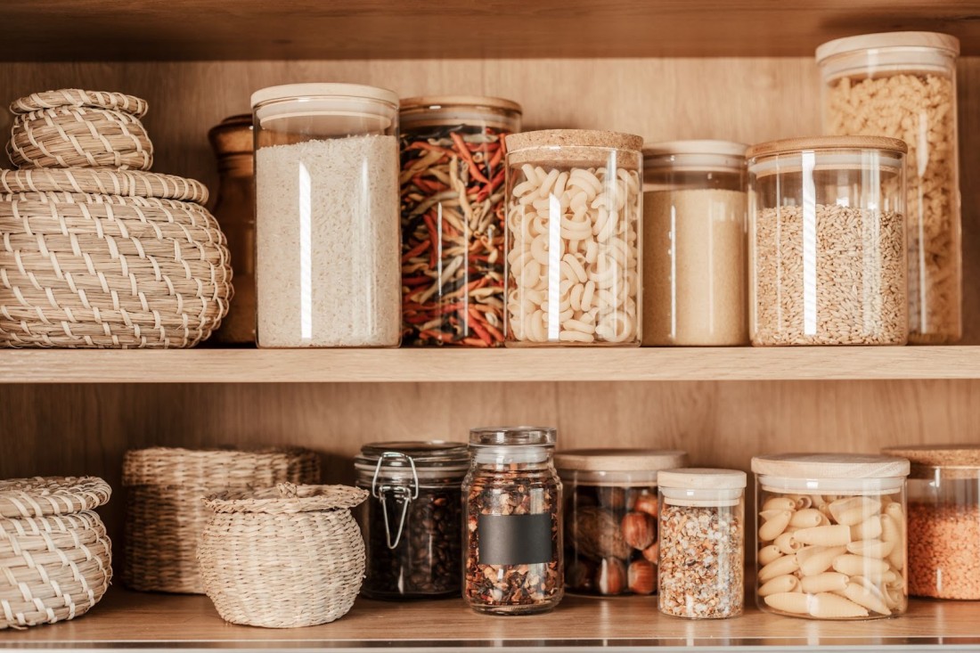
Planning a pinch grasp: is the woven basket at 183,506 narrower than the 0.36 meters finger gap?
Yes
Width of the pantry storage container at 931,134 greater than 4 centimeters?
Yes
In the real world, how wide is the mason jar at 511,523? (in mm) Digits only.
63
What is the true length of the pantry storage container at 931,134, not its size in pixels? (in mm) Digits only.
222
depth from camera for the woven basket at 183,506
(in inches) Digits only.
44.4
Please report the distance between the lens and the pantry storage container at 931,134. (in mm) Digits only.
1109
